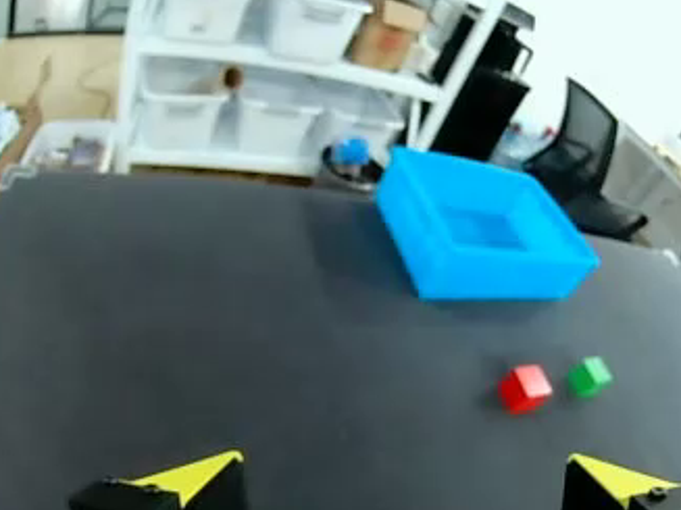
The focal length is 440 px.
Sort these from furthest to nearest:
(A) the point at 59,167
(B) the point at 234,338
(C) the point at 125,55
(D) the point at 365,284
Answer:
(A) the point at 59,167 > (C) the point at 125,55 > (D) the point at 365,284 > (B) the point at 234,338

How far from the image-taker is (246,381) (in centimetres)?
29.0

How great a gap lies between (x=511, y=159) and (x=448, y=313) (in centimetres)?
185.9

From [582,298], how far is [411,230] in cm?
27.7

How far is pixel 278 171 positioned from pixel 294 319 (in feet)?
4.394

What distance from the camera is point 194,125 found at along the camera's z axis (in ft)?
4.658

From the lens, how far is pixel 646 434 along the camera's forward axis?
0.371 meters

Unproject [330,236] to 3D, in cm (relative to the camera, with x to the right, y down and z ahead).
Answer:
(-1.1, -1.9, 44.2)

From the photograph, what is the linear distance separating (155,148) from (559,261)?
1429 mm

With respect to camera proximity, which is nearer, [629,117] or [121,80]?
[121,80]

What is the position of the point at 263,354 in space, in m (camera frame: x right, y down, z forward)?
(-0.057, 0.071, 0.312)

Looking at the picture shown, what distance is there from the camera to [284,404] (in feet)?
0.938

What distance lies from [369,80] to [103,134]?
96.4 cm

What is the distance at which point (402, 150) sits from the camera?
18.87 inches

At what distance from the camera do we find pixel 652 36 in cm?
202.3

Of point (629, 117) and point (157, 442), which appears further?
point (629, 117)

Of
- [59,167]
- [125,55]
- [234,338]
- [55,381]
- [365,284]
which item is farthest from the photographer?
[59,167]

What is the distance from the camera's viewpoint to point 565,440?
335 millimetres

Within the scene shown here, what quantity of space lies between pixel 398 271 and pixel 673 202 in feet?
10.798

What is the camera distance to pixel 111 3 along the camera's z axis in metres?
2.480

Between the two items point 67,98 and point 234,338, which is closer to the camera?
point 234,338

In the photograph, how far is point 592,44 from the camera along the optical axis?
6.670ft

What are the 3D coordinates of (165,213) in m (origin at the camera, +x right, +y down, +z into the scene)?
(-0.162, -0.041, 0.384)
